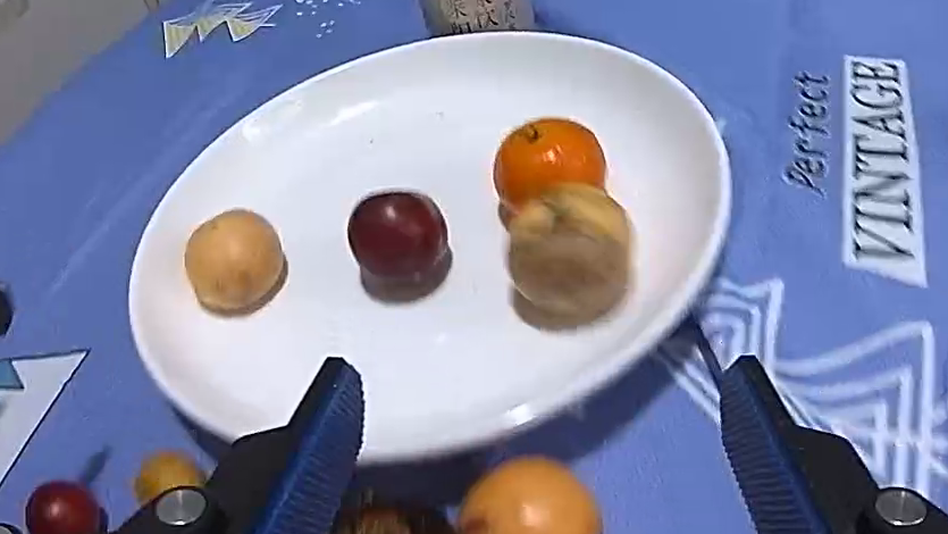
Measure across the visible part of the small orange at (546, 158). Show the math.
True size ~ 4.3 cm
Edges: (494, 170), (600, 146)
Size in the image = sqrt((600 - 494)**2 + (170 - 146)**2) = 109 px
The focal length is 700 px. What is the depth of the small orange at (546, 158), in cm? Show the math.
Distance from the camera = focal length * true size / size in the image = 700 * 4.3 / 109 = 27.6 cm
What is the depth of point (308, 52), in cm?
47.6
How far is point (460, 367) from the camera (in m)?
0.240
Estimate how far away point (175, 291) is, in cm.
26.7
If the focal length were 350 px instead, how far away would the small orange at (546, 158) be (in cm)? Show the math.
Distance from the camera = focal length * true size / size in the image = 350 * 4.3 / 109 = 13.8 cm
